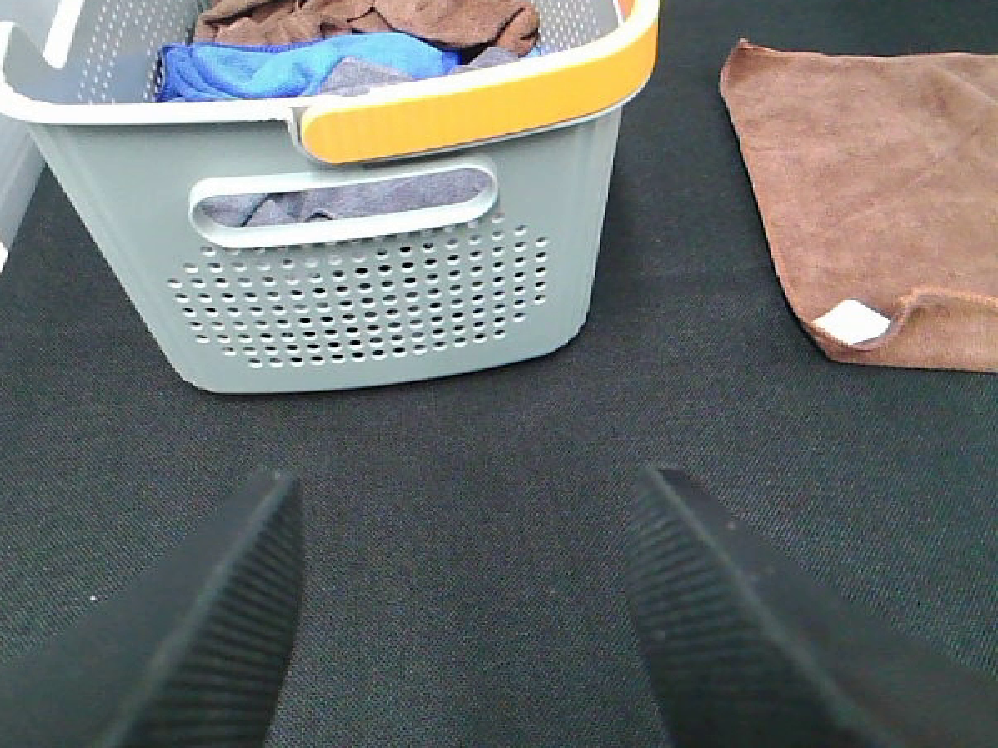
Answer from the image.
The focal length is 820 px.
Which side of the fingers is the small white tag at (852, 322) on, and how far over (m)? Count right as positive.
+0.213
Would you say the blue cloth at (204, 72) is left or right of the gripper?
left
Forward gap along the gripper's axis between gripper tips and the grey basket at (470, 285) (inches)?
10.1
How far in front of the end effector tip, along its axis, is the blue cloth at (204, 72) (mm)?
400
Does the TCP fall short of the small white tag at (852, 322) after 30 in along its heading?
no
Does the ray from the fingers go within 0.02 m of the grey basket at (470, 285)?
no
